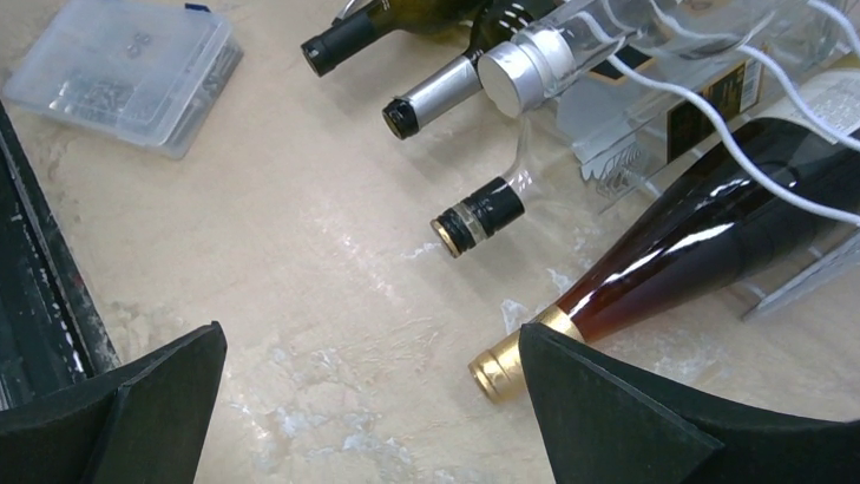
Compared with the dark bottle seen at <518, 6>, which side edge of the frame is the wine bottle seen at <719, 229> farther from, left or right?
Left.
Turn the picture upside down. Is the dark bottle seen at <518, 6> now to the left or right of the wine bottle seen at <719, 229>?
Right.
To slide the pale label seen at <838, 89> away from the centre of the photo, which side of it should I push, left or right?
Left.
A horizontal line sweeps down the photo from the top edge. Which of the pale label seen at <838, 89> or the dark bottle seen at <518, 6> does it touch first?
The dark bottle.
